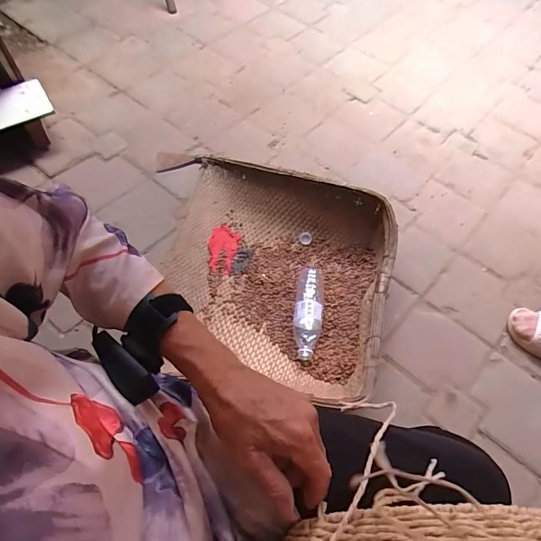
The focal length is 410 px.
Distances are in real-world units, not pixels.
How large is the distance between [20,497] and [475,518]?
0.943 ft

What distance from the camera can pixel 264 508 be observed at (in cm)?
36.3

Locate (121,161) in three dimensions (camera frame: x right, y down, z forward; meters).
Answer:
(-0.470, -0.344, 1.307)

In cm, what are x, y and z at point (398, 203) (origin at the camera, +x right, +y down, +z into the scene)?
(38.6, -20.2, 124.9)

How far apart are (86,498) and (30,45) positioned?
2.039 meters

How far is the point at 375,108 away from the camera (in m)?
1.520

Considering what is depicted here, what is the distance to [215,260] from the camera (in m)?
1.083

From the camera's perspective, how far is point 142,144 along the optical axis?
1.422 metres

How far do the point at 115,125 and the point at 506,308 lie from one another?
1364 millimetres

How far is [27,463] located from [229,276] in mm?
862

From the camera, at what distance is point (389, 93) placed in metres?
1.557

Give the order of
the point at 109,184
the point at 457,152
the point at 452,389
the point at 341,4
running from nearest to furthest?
the point at 452,389
the point at 109,184
the point at 457,152
the point at 341,4

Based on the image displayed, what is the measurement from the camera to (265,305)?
1019 mm

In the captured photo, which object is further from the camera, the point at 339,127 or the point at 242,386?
the point at 339,127

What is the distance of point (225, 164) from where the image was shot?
118.1cm

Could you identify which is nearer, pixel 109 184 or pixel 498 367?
pixel 498 367

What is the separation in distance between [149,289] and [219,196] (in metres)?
0.861

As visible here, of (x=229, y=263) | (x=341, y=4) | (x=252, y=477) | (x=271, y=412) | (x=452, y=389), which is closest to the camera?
(x=271, y=412)

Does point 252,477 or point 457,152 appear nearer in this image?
point 252,477

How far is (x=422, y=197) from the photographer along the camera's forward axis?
128.5 centimetres

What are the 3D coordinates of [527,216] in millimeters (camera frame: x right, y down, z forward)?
(786, -165, 1269)

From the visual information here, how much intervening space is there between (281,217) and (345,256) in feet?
0.684

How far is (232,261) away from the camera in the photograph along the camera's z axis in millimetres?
1084
